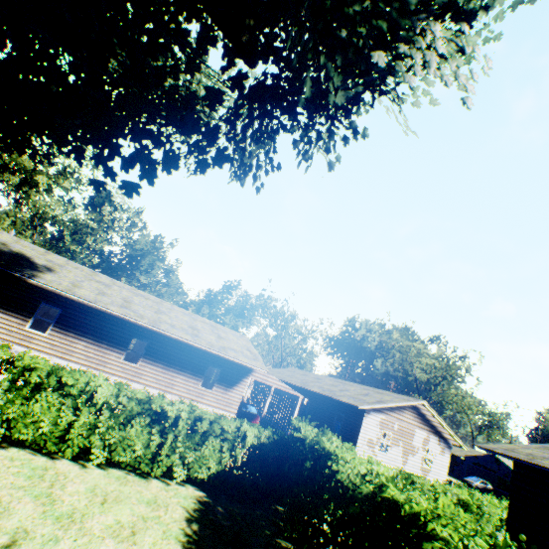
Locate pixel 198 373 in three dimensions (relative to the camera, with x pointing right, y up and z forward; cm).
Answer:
(-495, -650, 2075)

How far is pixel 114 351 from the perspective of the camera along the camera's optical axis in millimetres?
18908

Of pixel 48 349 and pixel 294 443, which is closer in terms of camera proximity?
pixel 294 443

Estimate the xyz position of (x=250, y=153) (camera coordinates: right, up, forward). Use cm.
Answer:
(-78, 406, 1081)

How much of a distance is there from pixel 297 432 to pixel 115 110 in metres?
11.9

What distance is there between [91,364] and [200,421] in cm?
1114

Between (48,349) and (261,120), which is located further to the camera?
(48,349)

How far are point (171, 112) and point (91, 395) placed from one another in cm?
889

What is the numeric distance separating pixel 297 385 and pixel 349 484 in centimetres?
2403

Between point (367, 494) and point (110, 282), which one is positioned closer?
point (367, 494)

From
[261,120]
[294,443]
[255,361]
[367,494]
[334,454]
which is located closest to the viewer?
[367,494]

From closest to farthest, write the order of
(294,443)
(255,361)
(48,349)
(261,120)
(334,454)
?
1. (334,454)
2. (261,120)
3. (294,443)
4. (48,349)
5. (255,361)

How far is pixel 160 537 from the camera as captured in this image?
7004 mm

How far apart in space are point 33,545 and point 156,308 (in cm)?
1752

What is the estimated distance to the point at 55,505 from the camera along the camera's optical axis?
22.4 ft

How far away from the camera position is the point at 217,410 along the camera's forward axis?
821 inches

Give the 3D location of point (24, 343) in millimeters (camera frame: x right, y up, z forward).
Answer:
(-13198, -3649, 17183)

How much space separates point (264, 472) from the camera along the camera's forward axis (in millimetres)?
11211

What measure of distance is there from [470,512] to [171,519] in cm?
1614

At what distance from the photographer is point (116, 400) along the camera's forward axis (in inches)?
378

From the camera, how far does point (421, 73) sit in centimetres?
723

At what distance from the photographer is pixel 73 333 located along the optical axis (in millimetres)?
18186

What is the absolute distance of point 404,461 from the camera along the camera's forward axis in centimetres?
2391
